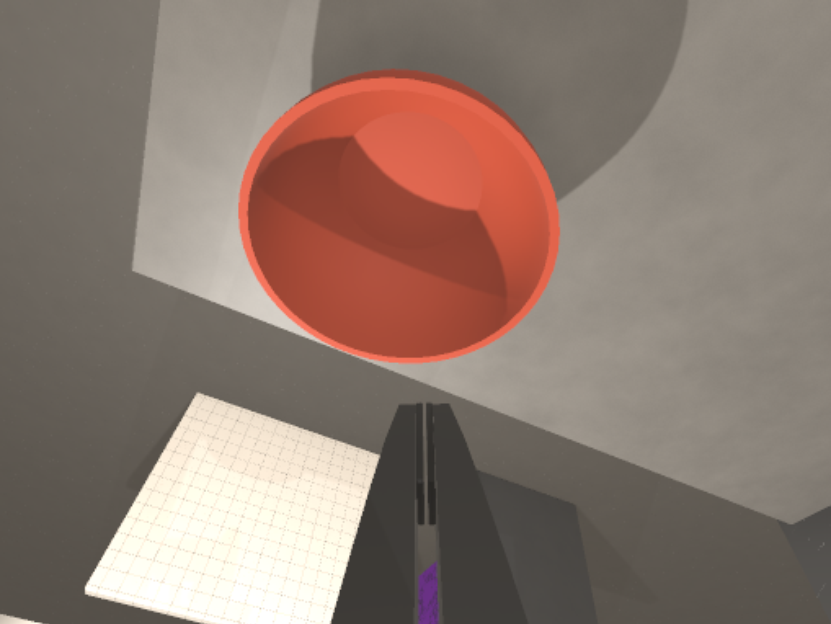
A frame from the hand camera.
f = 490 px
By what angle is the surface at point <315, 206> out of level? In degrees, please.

~55°.

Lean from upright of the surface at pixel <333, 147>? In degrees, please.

~41°.

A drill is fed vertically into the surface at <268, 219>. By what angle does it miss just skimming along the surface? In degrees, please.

~10°.

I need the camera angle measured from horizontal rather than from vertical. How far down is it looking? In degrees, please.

~51°.

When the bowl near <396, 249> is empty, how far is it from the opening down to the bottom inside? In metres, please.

~0.078 m.

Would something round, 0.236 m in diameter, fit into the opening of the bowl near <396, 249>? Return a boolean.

False

